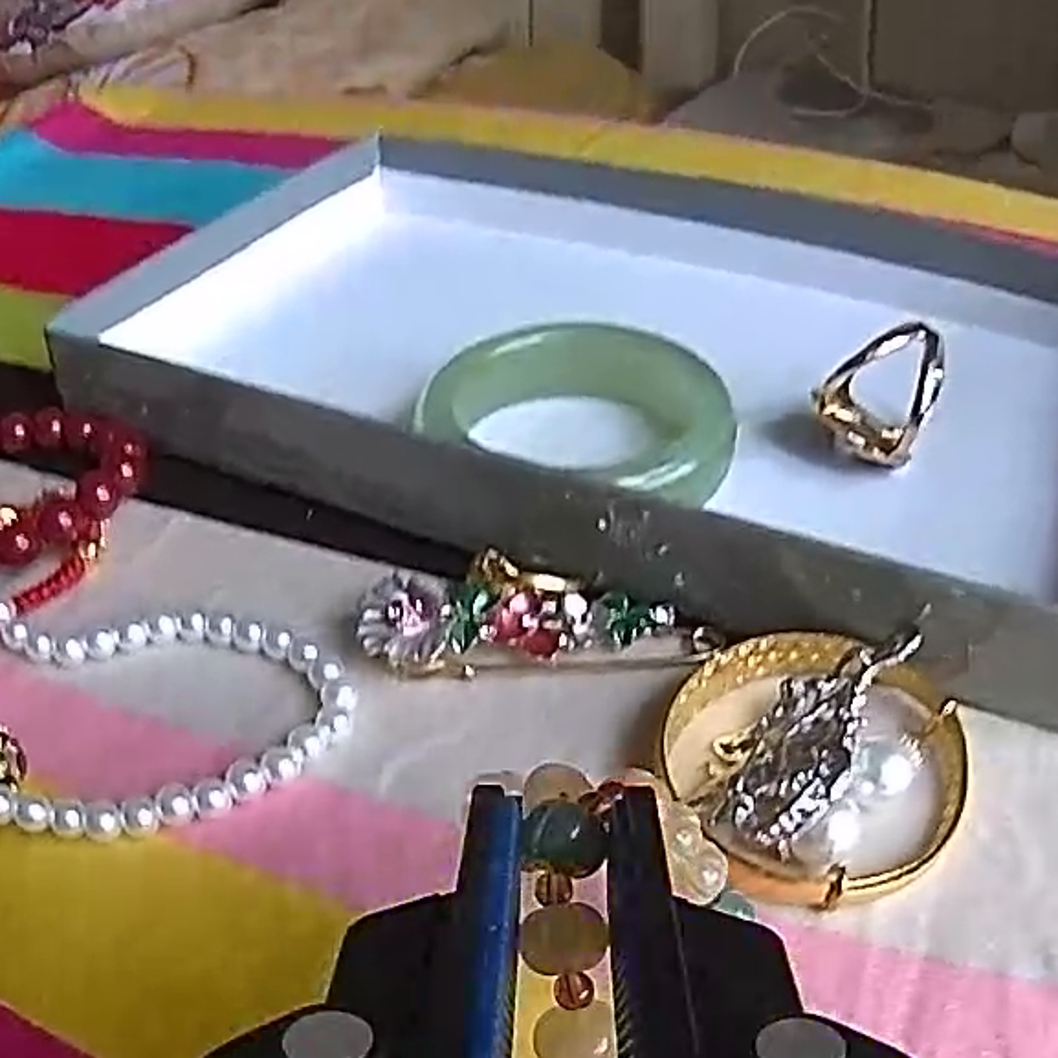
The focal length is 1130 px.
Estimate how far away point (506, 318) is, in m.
0.347
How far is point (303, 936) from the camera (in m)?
0.183
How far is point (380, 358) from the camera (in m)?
0.327
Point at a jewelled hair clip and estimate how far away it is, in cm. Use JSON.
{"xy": [506, 617], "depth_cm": 23.1}
